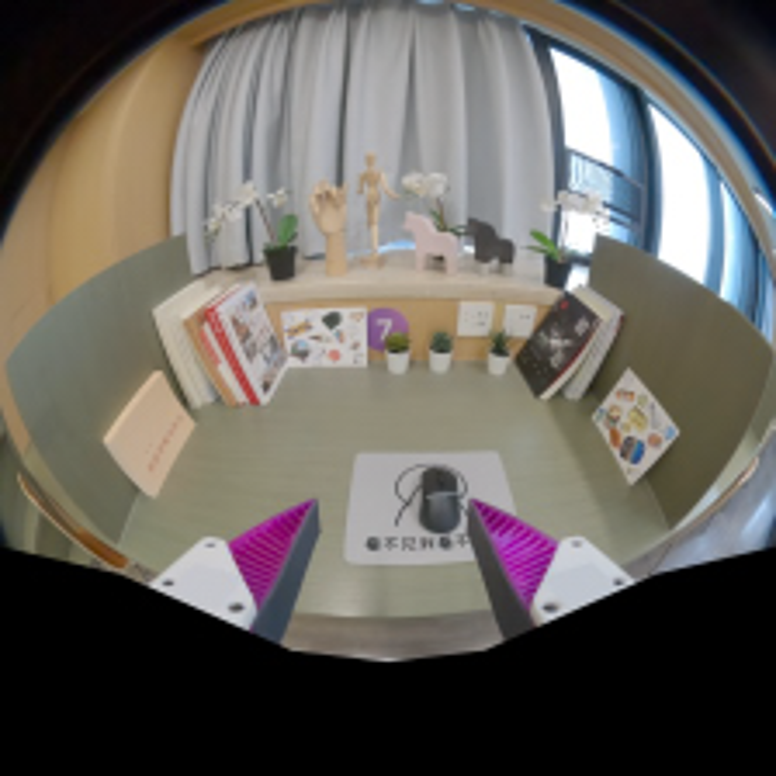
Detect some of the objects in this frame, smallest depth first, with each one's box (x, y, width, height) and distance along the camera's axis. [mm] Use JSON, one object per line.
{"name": "black computer mouse", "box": [419, 468, 42, 66], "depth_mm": 394}
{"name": "white mouse pad", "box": [343, 450, 170, 115], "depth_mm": 401}
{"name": "book", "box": [104, 371, 90, 124], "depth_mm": 448}
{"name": "book", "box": [592, 371, 87, 114], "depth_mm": 451}
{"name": "book", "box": [565, 288, 59, 114], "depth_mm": 492}
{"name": "book", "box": [180, 288, 66, 117], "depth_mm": 504}
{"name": "book", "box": [152, 281, 66, 128], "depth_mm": 511}
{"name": "book", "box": [208, 281, 80, 124], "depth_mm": 548}
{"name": "wooden mannequin figure", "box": [308, 180, 38, 97], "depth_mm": 593}
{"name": "book", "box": [516, 291, 83, 107], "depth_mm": 618}
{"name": "white potted orchid", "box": [402, 173, 62, 63], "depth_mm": 645}
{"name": "white potted orchid", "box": [204, 180, 94, 101], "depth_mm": 646}
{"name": "wooden mannequin figure", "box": [357, 152, 41, 115], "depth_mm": 647}
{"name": "black horse figurine", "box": [468, 218, 48, 45], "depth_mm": 660}
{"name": "pink horse figurine", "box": [402, 211, 55, 63], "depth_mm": 673}
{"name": "small potted succulent", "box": [488, 329, 21, 45], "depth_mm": 692}
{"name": "small potted succulent", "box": [385, 333, 24, 41], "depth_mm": 696}
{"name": "small potted succulent", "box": [430, 333, 24, 41], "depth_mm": 701}
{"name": "book", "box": [281, 308, 86, 59], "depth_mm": 718}

